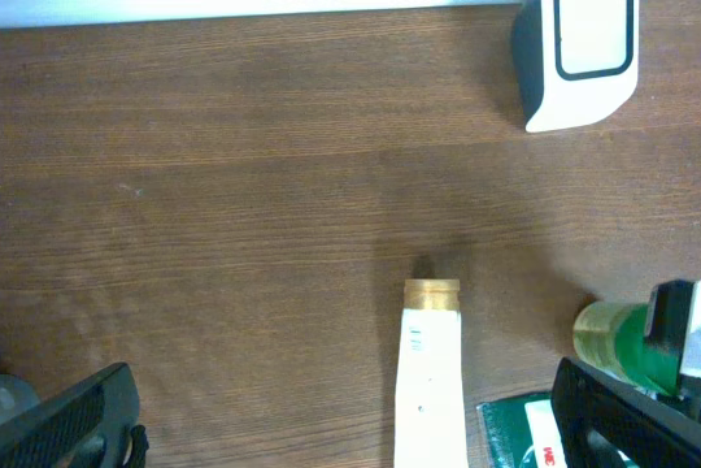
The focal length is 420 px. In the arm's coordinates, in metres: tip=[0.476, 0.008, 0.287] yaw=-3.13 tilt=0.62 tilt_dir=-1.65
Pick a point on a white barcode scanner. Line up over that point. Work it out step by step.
White barcode scanner: pixel (575, 34)
Going straight down, the gripper lands at: (324, 322)
Offset right in the picture ≈ 0.209 m
Offset up in the picture ≈ 0.246 m
Picture right, in the arm's axes = (cos(yaw), sin(yaw)) = (cos(-3.13), sin(-3.13)) = (-1.000, -0.012)
Picture up, in the arm's axes = (-sin(yaw), cos(yaw)) = (0.012, -1.000)
Move = offset right × picture right + offset up × picture up = 0.209 × (-1.000, -0.012) + 0.246 × (0.012, -1.000) = (-0.206, -0.249) m
Target = tip + move = (0.476, 0.008) + (-0.206, -0.249) = (0.270, -0.241) m
Distance to move = √((-0.206)² + (-0.249)²) = 0.323 m
Already lined up (within 0.02 m)? 0.323 ≥ 0.02, so no
